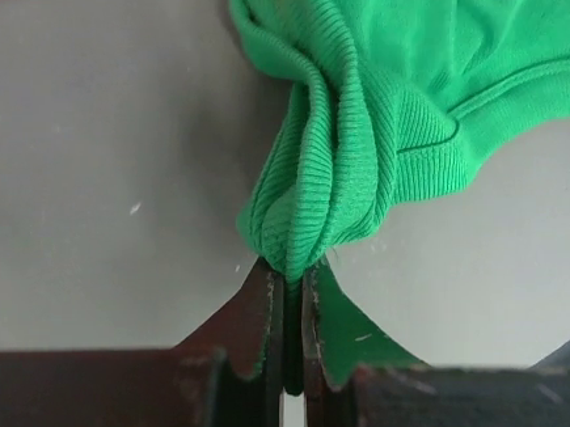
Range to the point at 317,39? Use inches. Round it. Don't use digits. Five inches
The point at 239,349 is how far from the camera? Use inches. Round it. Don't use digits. Three inches
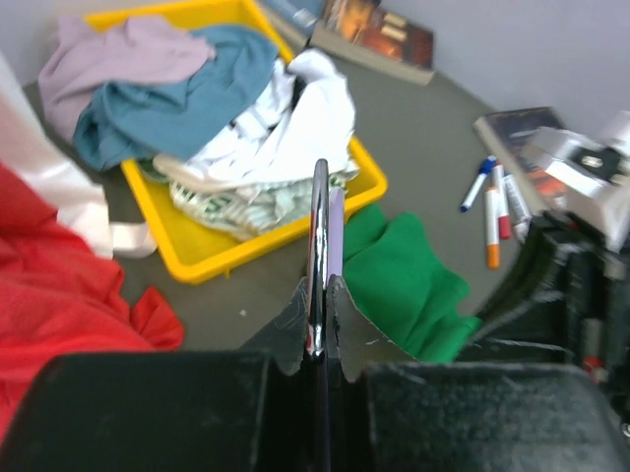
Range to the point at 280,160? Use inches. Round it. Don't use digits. Sixteen inches
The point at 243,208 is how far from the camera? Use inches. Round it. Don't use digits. Sixteen inches
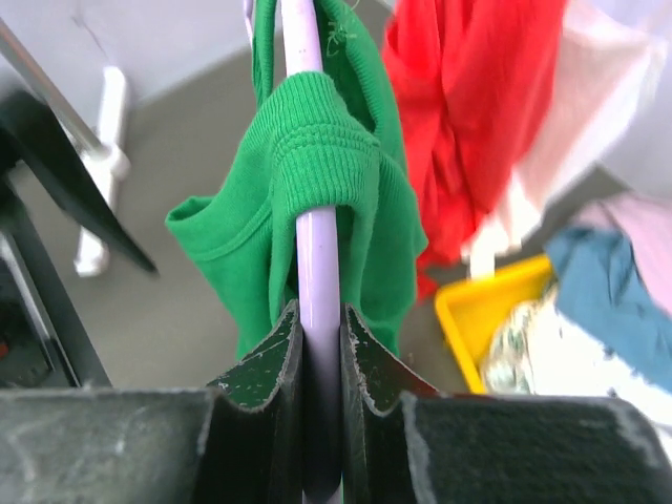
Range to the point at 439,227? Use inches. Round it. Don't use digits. Nineteen inches
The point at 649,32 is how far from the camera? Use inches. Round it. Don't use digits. Twelve inches
